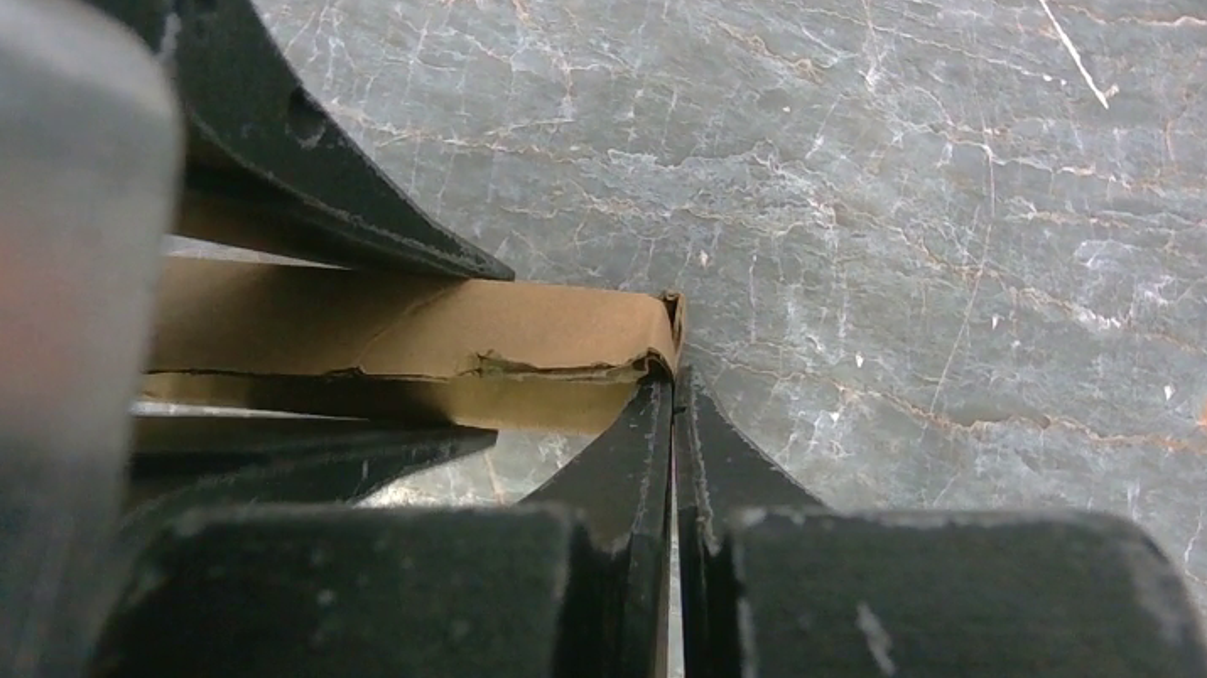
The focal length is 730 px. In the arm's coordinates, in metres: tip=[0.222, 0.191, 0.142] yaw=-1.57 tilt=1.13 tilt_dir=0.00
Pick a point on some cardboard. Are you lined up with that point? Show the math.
Cardboard: pixel (304, 339)
Where the gripper would land if it went straight down: (675, 423)
Gap right in the picture ≈ -0.070 m
Gap up in the picture ≈ 0.005 m
Picture right, in the arm's axes = (cos(yaw), sin(yaw)) = (cos(-1.57), sin(-1.57)) = (0.001, -1.000)
Picture up, in the arm's axes = (-sin(yaw), cos(yaw)) = (1.000, 0.001)
Move = gap right × picture right + gap up × picture up = -0.070 × (0.001, -1.000) + 0.005 × (1.000, 0.001) = (0.005, 0.070) m
New position = tip + move = (0.222, 0.191) + (0.005, 0.070) = (0.227, 0.261) m
Distance to move = √(0.005² + 0.070²) = 0.070 m
Lined up (within 0.02 m)? 0.070 ≥ 0.02, so no
